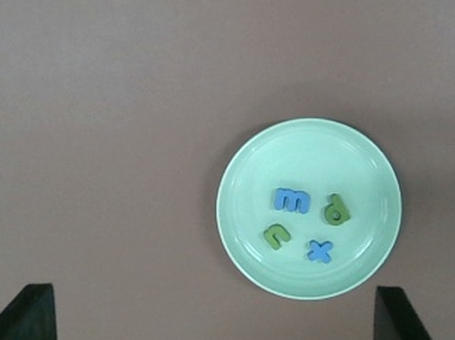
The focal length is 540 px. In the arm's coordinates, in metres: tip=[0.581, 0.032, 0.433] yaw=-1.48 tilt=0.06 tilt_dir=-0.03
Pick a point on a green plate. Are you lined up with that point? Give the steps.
Green plate: at (250, 177)
Where the gripper would land: (237, 158)
Error right in the image ≈ 0.014 m
Error up in the image ≈ -0.023 m
Image right, in the arm's axes = (cos(yaw), sin(yaw)) = (cos(-1.48), sin(-1.48)) = (0.091, -0.996)
Image up, in the arm's axes = (-sin(yaw), cos(yaw)) = (0.996, 0.091)
Move = error right × image right + error up × image up = 0.014 × (0.091, -0.996) + (-0.023) × (0.996, 0.091) = (-0.022, -0.016) m
New position = tip + move = (0.581, 0.032) + (-0.022, -0.016) = (0.559, 0.016) m
Distance to move = √((-0.022)² + (-0.016)²) = 0.027 m
Lined up (within 0.02 m)? 0.027 ≥ 0.02, so no
